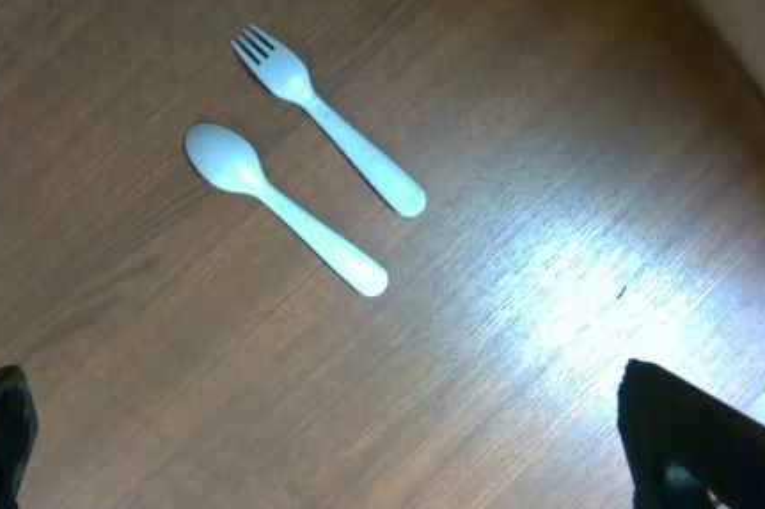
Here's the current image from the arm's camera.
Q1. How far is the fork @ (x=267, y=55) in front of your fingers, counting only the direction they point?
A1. 28 cm

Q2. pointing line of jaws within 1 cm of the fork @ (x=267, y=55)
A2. no

